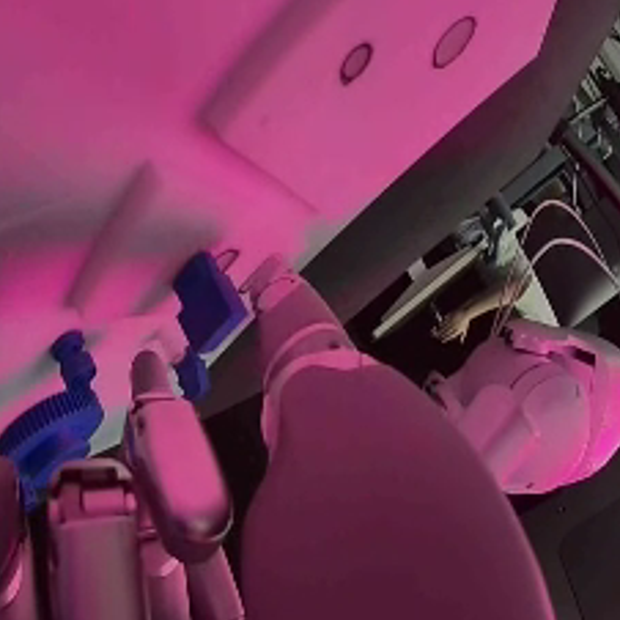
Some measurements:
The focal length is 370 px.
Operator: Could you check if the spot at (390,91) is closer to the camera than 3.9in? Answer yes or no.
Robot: no
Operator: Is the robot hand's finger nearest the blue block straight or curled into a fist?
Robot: Mostly straight, pointing at it
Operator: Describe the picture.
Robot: Under pink light, a robot hand reaches toward blue parts, including a gear, on a pale surface, with another robot part and a person's arm in the background.
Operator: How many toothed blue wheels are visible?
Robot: There is one toothed blue wheel.
